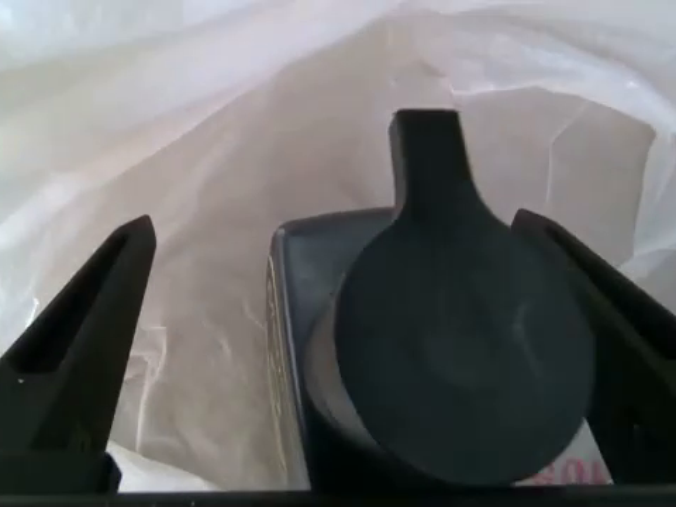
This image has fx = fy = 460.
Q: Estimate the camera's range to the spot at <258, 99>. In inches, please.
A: 7 in
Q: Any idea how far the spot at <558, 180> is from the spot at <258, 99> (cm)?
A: 14 cm
